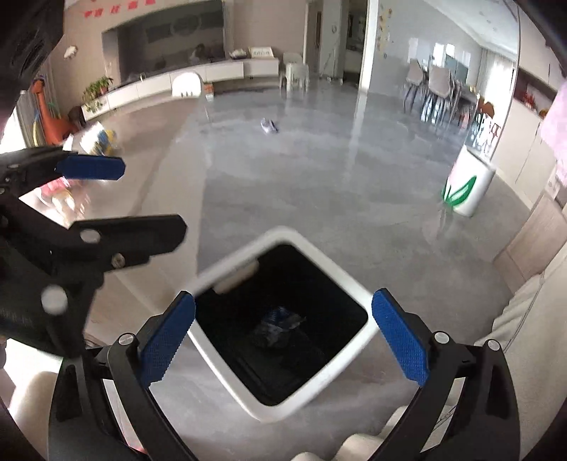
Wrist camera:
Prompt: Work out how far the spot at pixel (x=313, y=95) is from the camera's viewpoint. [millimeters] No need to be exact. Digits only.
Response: 2312

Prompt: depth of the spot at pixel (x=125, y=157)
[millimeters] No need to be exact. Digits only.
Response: 274

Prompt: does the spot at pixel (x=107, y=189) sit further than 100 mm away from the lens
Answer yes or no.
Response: yes

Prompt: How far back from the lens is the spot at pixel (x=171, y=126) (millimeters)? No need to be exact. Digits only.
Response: 356

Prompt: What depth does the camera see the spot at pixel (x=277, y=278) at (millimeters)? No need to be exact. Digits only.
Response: 419

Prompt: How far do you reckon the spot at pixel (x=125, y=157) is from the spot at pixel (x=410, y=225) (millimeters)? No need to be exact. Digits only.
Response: 931

